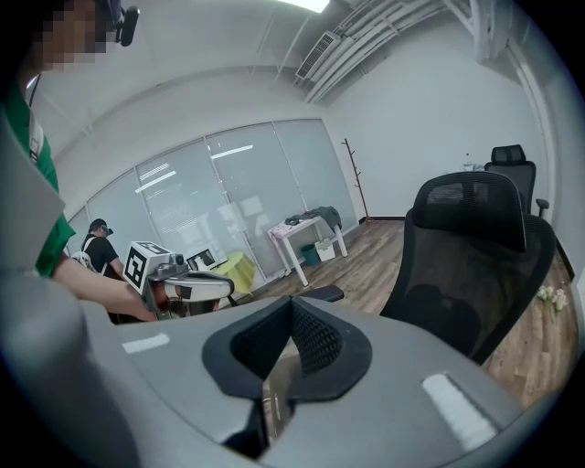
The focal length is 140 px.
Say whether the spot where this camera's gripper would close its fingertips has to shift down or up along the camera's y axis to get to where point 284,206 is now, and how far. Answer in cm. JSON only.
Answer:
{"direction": "up", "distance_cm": 40.6}

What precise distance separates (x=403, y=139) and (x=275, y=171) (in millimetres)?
2034

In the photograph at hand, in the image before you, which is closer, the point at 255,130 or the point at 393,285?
the point at 393,285

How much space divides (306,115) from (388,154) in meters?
1.620

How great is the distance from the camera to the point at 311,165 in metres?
2.292

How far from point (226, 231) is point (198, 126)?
5.372 feet

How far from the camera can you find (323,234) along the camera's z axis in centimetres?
236.5

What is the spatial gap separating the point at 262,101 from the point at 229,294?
9.312 ft

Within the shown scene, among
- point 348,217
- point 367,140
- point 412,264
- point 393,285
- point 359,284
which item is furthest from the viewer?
point 348,217

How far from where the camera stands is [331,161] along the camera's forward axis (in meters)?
2.454

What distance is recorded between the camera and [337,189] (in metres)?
2.538

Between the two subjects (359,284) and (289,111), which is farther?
(289,111)

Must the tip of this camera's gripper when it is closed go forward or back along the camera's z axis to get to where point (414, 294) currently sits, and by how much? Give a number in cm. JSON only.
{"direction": "forward", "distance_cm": 27.3}

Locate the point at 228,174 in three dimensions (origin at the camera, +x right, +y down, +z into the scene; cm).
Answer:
(-90.1, -77.3, 179.1)

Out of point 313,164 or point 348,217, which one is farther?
point 348,217

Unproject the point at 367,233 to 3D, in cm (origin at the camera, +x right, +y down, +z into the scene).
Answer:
(134.6, 8.9, 228.8)

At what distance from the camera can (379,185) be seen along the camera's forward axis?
222.0 cm

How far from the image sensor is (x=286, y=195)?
7.057 ft

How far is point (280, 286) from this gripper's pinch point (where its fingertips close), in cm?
195.7

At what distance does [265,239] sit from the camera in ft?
6.746

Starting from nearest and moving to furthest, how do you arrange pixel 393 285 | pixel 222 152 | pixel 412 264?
pixel 412 264, pixel 393 285, pixel 222 152

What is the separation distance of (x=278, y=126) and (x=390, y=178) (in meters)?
2.097

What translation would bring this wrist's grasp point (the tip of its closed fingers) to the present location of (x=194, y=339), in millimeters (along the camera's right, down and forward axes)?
(-35, -6, -65)

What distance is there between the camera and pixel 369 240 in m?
2.050

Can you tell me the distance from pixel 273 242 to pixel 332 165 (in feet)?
5.933

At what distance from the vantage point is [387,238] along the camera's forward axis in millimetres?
1892

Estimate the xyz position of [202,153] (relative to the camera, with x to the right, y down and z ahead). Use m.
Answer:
(-1.273, -1.069, 1.613)
